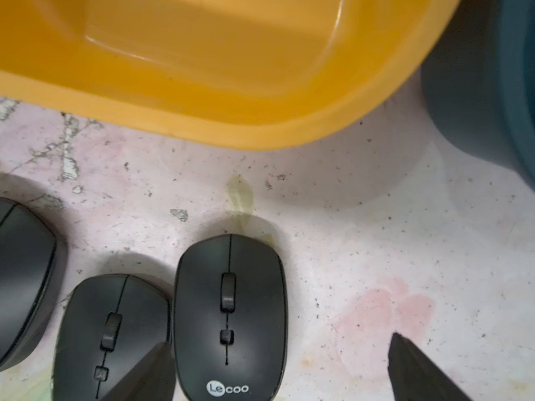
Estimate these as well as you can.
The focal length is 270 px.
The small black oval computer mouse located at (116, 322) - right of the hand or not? No.
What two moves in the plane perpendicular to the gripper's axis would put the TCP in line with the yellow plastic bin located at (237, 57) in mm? left by 20, up by 89
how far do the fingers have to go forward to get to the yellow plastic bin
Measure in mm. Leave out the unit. 72
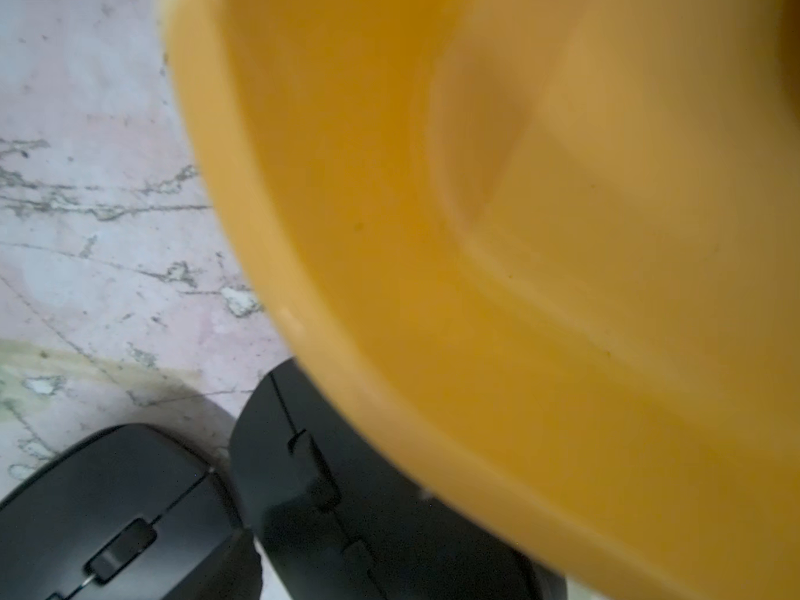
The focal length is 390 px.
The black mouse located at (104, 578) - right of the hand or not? No.
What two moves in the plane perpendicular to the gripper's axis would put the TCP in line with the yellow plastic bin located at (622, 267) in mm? right by 45, up by 58
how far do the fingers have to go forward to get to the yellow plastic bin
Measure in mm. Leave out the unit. 28
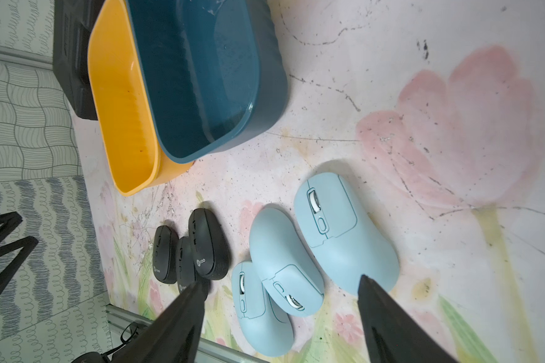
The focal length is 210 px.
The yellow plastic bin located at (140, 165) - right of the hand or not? No.
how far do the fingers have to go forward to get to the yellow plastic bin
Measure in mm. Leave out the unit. 270
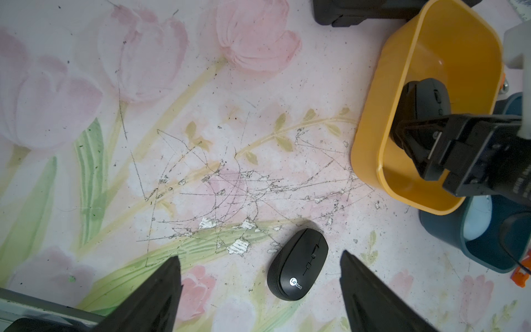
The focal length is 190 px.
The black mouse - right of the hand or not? Yes.
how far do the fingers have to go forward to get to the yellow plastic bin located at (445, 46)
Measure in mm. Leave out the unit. 265
